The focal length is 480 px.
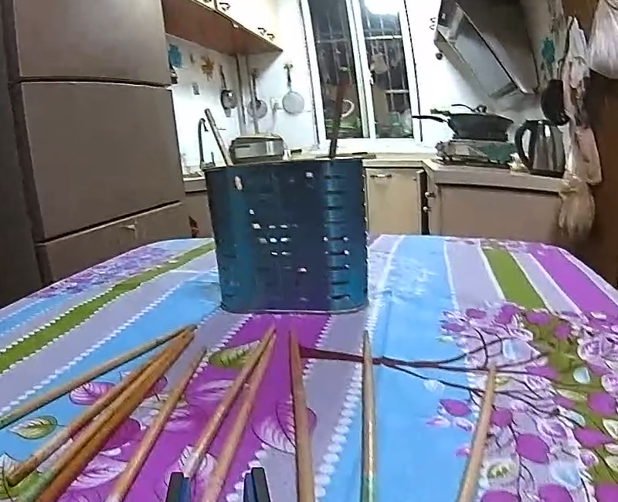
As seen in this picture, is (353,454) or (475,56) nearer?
(353,454)

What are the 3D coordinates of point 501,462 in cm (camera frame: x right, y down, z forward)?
(10.1, 9.8, 20.8)

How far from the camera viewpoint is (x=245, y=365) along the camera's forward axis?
32.1 cm

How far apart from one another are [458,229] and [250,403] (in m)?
1.460

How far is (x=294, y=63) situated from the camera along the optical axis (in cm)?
345.8

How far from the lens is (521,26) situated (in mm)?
1944

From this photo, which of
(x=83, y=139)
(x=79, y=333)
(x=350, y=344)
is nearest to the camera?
(x=350, y=344)

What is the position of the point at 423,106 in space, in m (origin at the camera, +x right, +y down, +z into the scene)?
(0.876, -1.099, 3.395)

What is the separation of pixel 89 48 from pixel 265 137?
7.477 ft

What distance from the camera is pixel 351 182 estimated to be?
0.427 metres

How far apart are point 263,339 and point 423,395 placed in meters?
0.144

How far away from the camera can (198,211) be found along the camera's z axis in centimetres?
181.7

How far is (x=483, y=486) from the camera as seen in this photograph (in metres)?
0.194

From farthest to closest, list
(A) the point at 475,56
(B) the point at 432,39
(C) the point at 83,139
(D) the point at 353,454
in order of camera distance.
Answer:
(B) the point at 432,39, (A) the point at 475,56, (C) the point at 83,139, (D) the point at 353,454

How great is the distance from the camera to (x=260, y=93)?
351.1 cm

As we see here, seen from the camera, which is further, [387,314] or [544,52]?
[544,52]

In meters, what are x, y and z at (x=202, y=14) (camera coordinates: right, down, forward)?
(-0.483, -1.274, 2.256)

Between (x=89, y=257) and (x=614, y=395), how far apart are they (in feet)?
3.281

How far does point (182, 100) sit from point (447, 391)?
271.1cm

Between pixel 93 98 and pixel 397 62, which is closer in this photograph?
pixel 93 98

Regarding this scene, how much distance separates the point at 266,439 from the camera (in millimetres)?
241

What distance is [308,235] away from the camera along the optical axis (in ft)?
1.406

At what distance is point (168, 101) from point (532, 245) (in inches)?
40.46
